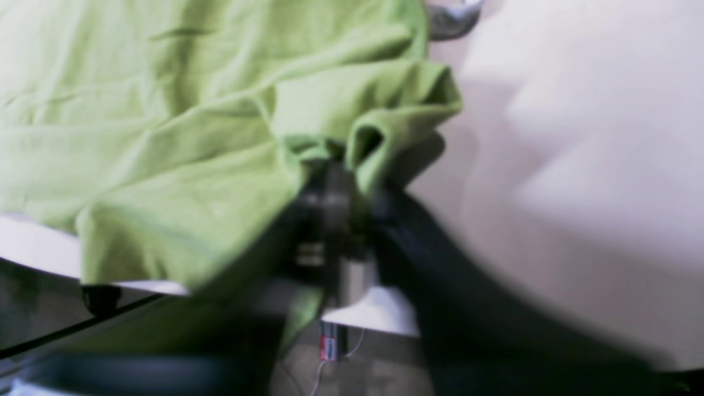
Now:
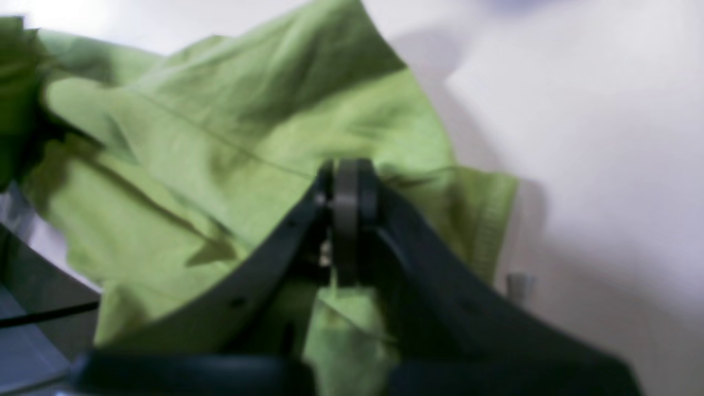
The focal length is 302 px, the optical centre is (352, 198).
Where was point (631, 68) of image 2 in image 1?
out of view
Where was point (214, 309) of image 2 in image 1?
on the gripper
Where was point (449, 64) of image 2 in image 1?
out of view
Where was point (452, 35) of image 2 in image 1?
out of view
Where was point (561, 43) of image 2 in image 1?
out of view
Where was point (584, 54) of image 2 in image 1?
out of view
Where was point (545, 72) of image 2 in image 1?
out of view
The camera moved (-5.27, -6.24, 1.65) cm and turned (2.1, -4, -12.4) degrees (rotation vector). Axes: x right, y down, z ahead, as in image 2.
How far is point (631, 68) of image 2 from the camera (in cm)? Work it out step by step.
Match in image 1: out of view, so can't triangulate
Estimated depth: about 10.5 cm
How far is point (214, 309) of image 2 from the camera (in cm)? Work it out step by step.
Match in image 1: it moves with the camera, so can't triangulate
Estimated depth: about 5.6 cm
